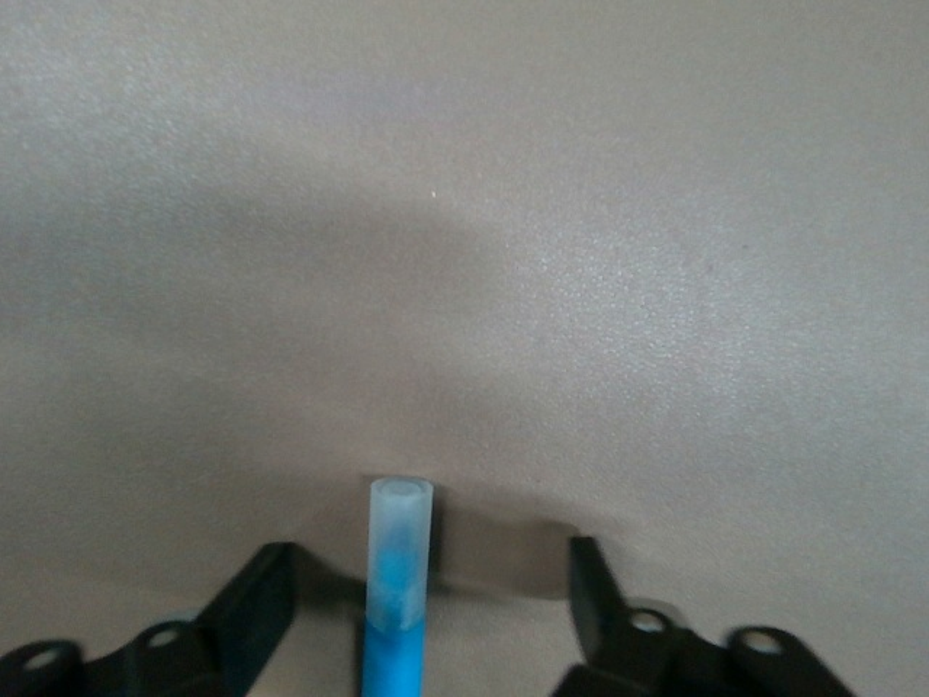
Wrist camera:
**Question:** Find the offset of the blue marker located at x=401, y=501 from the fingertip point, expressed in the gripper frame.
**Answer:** 0.5 cm to the left, then 2.7 cm up, then 2.6 cm back

